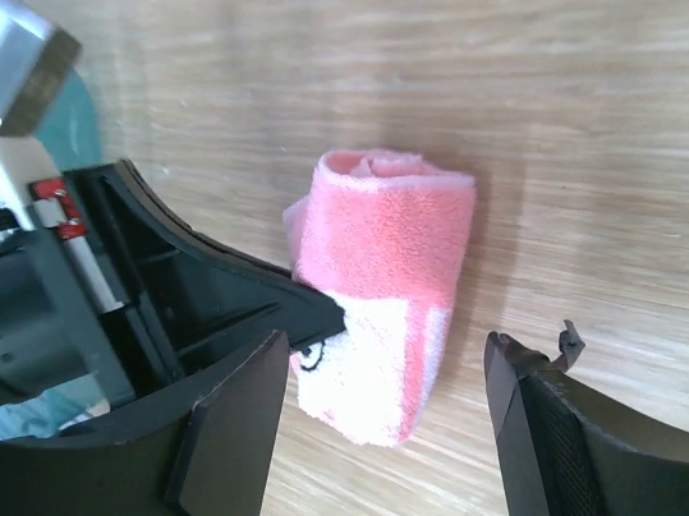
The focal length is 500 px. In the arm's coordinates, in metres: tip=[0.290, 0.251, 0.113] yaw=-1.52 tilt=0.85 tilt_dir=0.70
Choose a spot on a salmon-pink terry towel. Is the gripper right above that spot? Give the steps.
Salmon-pink terry towel: pixel (379, 231)
Spot straight below the gripper: (513, 283)
Offset right in the image ≈ -0.035 m
Offset up in the image ≈ 0.027 m
Image right, in the arm's axes = (cos(yaw), sin(yaw)) = (cos(-1.52), sin(-1.52)) = (0.051, -0.999)
Image up, in the arm's axes = (-sin(yaw), cos(yaw)) = (0.999, 0.051)
Move = offset right × image right + offset up × image up = -0.035 × (0.051, -0.999) + 0.027 × (0.999, 0.051) = (0.025, 0.036) m
Target = tip + move = (0.290, 0.251) + (0.025, 0.036) = (0.315, 0.287) m
Length of the move = √(0.025² + 0.036²) = 0.044 m
Lined up (within 0.02 m)? 0.044 ≥ 0.02, so no
